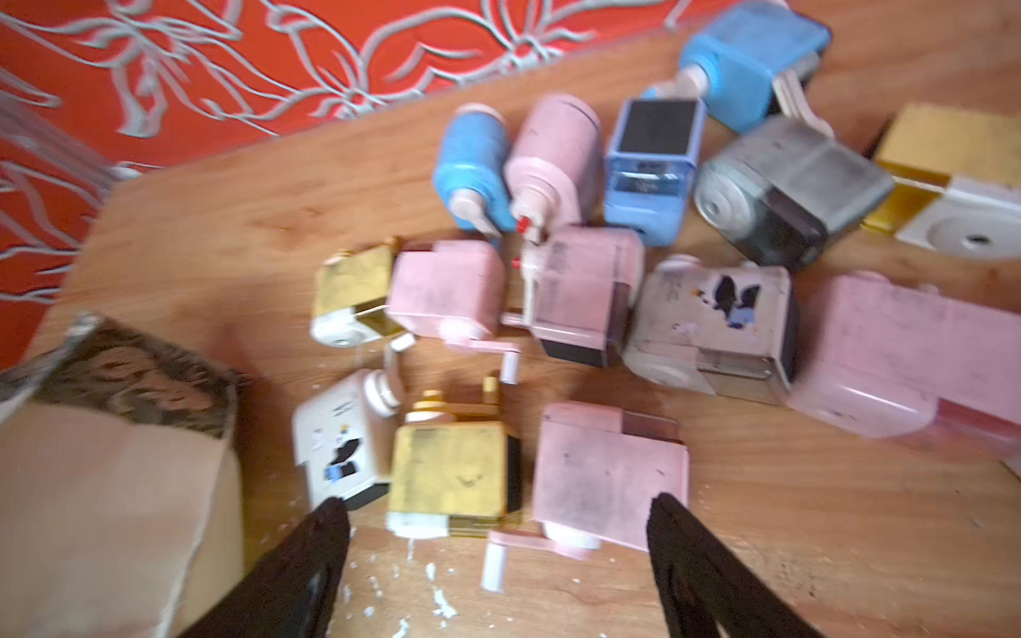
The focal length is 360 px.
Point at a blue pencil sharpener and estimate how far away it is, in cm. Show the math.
Pixel: (657, 134)
Opposite edges: (607, 155), (693, 177)
Span in pixels = sqrt((693 - 607)^2 + (177 - 155)^2) = 89 px
True span: about 5.8 cm
Depth = focal length * true span / span in pixels = 360 * 5.8 / 89 = 23.5 cm
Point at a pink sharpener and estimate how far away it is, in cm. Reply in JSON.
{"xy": [909, 362], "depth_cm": 17.9}
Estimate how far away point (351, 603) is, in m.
0.252
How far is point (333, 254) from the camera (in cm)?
40.5
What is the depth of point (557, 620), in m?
0.221
